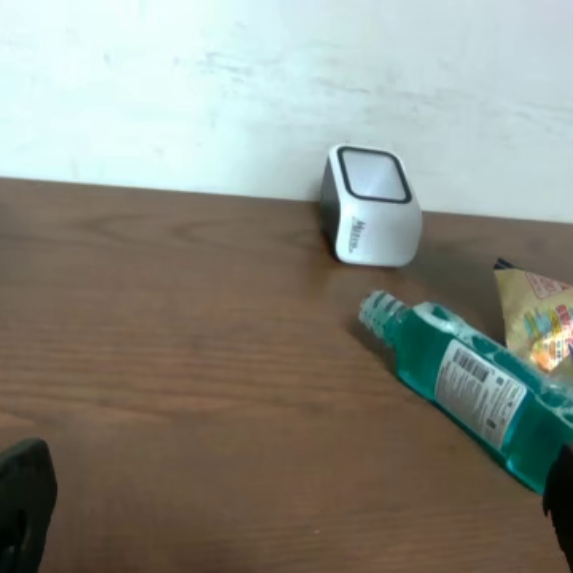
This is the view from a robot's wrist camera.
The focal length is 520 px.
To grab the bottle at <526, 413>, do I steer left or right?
Right
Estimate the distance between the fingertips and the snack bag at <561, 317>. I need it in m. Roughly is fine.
Approximately 0.35 m
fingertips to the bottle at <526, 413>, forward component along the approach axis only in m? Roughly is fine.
Approximately 0.17 m
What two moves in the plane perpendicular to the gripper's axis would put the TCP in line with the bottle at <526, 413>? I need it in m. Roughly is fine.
Right by 0.14 m, then down by 0.13 m
